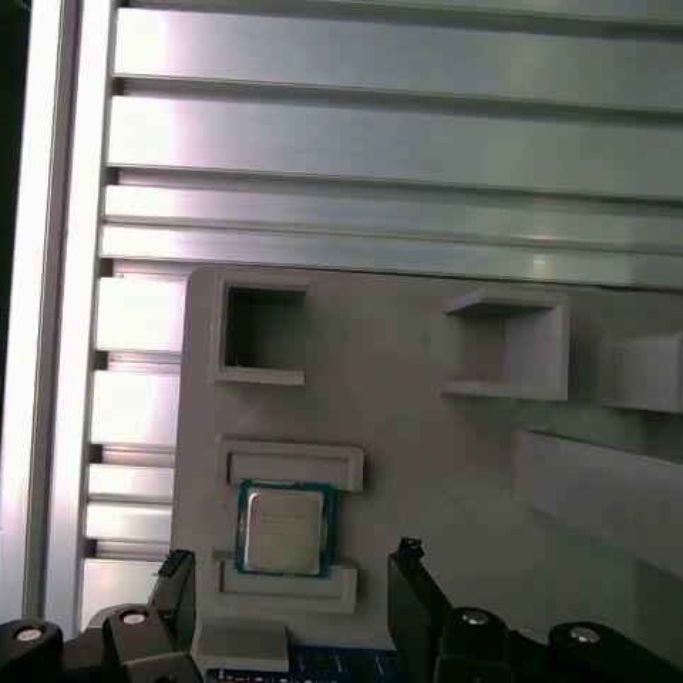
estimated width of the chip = 36 millimetres
